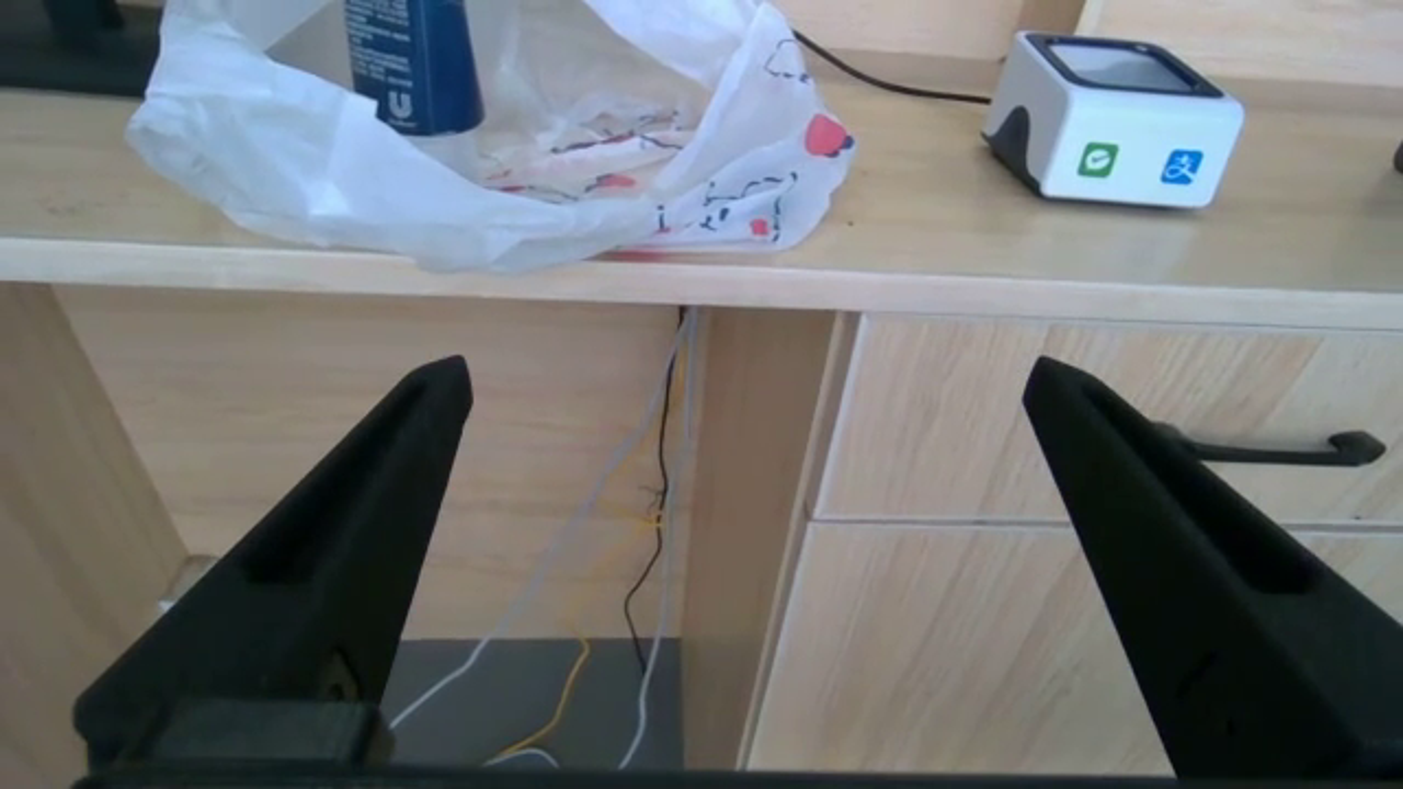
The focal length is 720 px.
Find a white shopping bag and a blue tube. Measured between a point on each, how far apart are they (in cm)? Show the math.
White shopping bag: pixel (549, 178), depth ≈ 35.9 cm
Blue tube: pixel (413, 53), depth ≈ 30.6 cm
Difference in the image plane ≈ 6.0 cm
Depth difference = 35.9 − 30.6 = 5.3 cm
Distance = √(difference in the image plane² + depth difference²) = √(6.0² + 5.3²) = 8.0 cm
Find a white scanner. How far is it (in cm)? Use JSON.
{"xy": [1108, 121], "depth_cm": 36.9}
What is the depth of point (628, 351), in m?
0.871
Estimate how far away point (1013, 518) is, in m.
0.409
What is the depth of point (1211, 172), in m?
0.380
